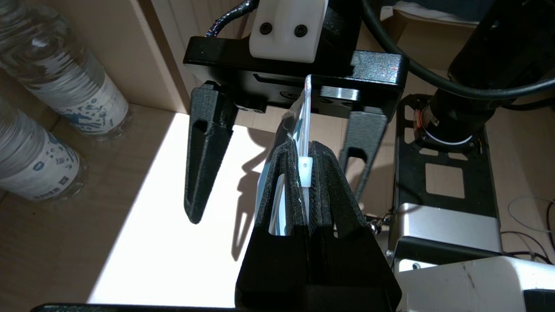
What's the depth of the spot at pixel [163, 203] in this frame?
32.8 cm.

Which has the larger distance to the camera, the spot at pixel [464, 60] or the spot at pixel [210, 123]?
The spot at pixel [464, 60].

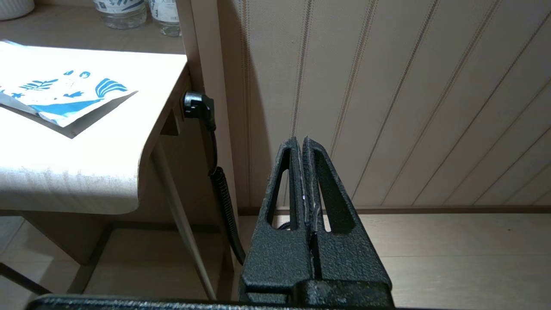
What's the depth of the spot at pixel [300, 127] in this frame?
82.0 cm.

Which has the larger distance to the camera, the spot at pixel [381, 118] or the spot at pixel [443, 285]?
The spot at pixel [443, 285].

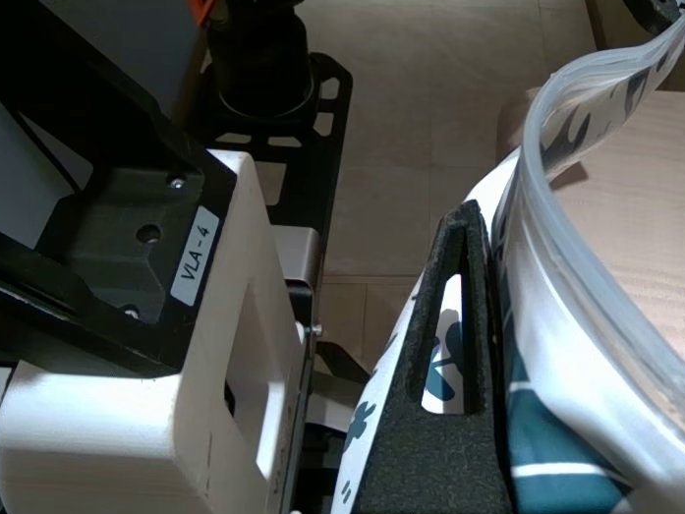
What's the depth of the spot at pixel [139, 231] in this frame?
24.0 cm.

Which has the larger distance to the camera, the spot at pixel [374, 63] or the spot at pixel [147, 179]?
The spot at pixel [374, 63].

